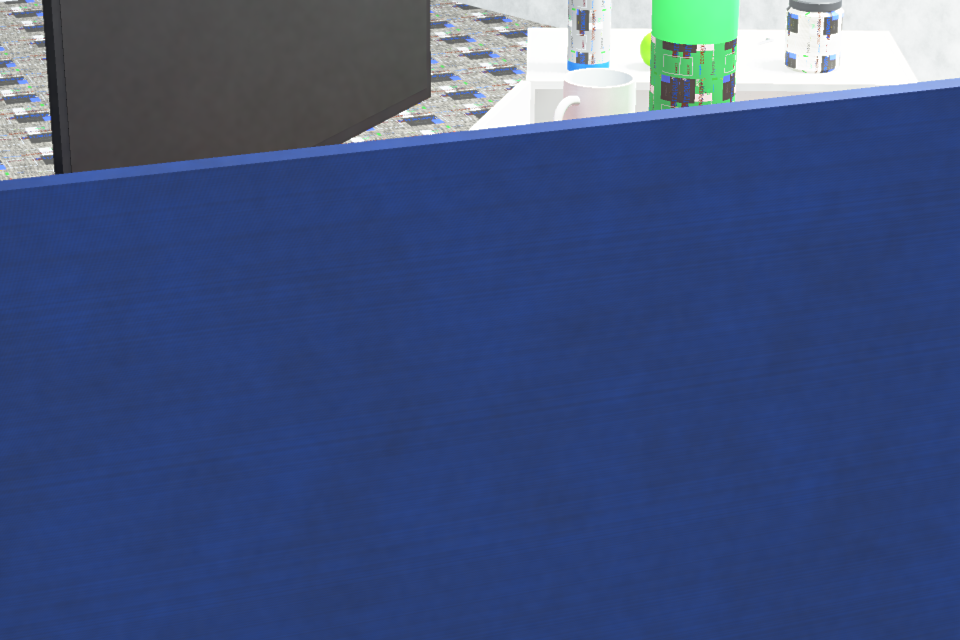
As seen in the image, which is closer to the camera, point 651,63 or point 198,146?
point 198,146

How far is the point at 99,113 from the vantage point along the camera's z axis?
63.01 inches

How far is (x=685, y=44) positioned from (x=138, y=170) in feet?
3.201

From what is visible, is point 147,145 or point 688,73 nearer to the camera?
point 147,145

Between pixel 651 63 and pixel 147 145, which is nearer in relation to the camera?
pixel 147 145

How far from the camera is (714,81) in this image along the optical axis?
223.4 cm

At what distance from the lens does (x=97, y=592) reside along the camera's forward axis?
1432mm

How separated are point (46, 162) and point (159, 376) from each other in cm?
363.1

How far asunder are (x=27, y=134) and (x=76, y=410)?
3.854 meters

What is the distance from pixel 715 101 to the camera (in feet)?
7.356

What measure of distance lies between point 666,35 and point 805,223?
0.732 meters

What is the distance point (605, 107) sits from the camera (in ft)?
7.616

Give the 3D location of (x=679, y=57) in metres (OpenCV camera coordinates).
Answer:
(0.200, -0.263, 2.224)

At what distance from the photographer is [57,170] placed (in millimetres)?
1576

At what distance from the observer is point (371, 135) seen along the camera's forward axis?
5121 millimetres

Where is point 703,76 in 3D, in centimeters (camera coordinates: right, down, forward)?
(22.4, -24.5, 222.8)

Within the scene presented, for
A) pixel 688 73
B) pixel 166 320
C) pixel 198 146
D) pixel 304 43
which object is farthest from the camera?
pixel 688 73

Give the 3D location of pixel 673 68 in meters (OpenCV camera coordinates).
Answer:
(0.195, -0.253, 2.232)

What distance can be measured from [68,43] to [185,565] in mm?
381

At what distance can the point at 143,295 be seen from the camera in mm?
1372

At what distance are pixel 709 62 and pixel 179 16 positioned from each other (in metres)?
0.718

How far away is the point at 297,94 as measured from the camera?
184.6 centimetres

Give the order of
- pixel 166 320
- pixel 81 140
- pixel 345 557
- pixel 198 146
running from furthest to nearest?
pixel 198 146, pixel 81 140, pixel 345 557, pixel 166 320
